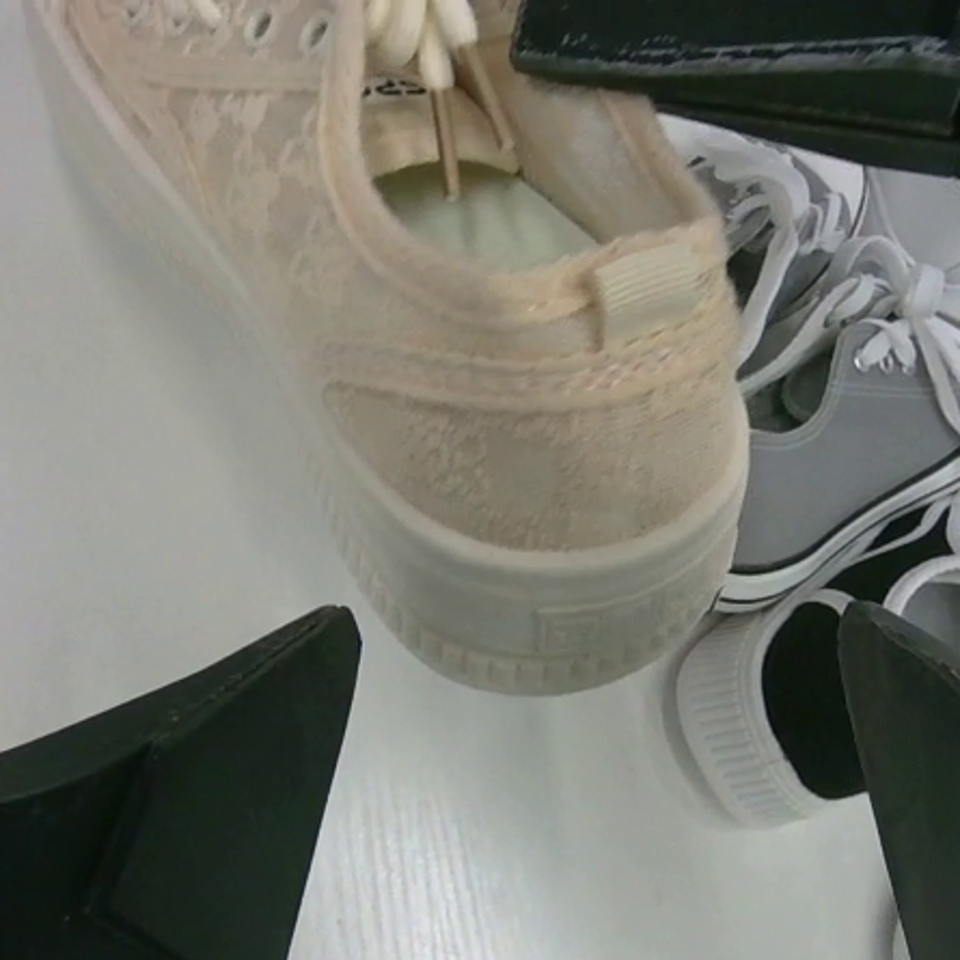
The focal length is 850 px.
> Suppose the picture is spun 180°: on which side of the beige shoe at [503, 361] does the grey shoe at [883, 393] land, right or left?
left
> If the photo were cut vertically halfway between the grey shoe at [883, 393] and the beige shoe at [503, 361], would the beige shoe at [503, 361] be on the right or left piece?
left
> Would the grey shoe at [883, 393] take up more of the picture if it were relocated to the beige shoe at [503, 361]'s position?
yes
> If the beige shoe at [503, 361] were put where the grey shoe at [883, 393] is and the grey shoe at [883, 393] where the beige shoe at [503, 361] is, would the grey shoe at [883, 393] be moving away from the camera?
no
